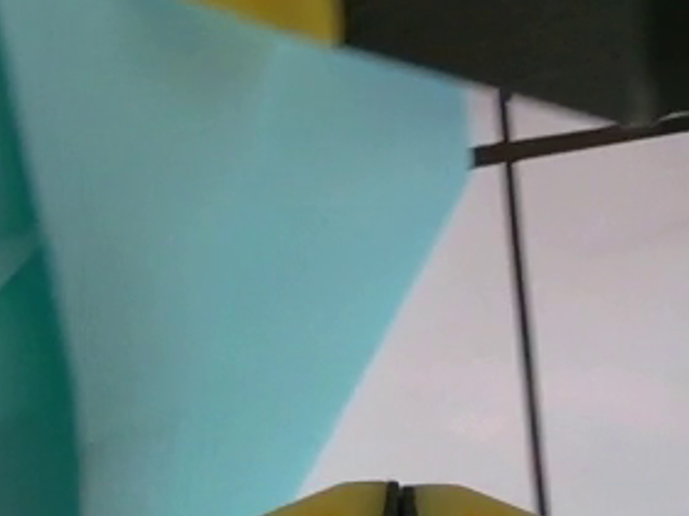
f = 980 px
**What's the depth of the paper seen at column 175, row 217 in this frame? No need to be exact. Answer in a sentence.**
The picture puts the paper seen at column 175, row 217 at a depth of 0.14 metres.

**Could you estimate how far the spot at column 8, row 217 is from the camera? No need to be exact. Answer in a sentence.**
The spot at column 8, row 217 is at a depth of 0.12 metres.

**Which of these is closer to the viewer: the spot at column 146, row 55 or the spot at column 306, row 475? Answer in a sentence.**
Out of the spot at column 146, row 55 and the spot at column 306, row 475, closest to the camera is the spot at column 146, row 55.

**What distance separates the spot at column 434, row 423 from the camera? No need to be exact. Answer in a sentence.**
The camera is separated from the spot at column 434, row 423 by 0.17 metres.

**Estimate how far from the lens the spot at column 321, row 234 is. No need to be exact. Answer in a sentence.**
The range from the camera to the spot at column 321, row 234 is 0.15 metres.

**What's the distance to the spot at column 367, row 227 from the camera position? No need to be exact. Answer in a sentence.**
From where the picture was taken, the spot at column 367, row 227 is about 0.16 metres away.

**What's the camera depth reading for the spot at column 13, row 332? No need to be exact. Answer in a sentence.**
The spot at column 13, row 332 sits 0.12 metres from the camera.

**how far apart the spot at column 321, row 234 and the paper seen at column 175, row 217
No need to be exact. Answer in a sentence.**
The distance of the spot at column 321, row 234 from the paper seen at column 175, row 217 is about 0.03 metres.

